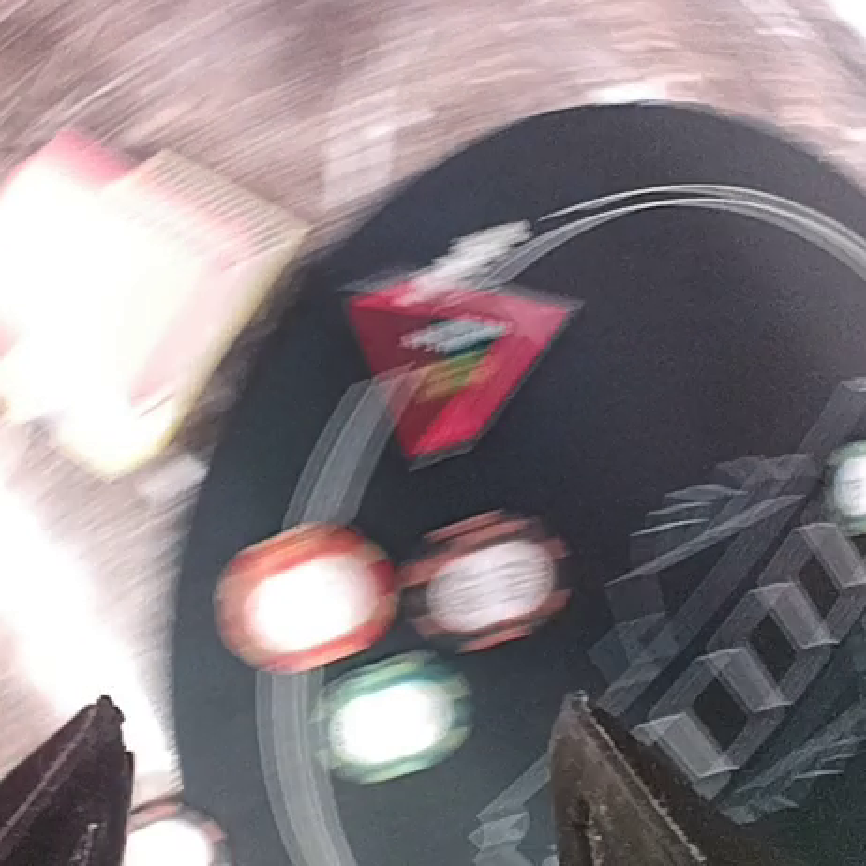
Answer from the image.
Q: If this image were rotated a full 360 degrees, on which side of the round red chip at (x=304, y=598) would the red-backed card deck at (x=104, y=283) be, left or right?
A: left
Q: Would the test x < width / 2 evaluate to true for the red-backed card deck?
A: yes
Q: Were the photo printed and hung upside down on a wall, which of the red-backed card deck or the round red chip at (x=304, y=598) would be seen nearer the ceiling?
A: the round red chip
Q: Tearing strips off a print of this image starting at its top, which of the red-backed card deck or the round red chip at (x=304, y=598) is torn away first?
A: the red-backed card deck
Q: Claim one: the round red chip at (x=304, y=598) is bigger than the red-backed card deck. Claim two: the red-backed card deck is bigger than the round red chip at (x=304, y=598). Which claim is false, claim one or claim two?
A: claim one
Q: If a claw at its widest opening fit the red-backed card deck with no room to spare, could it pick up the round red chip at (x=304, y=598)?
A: yes
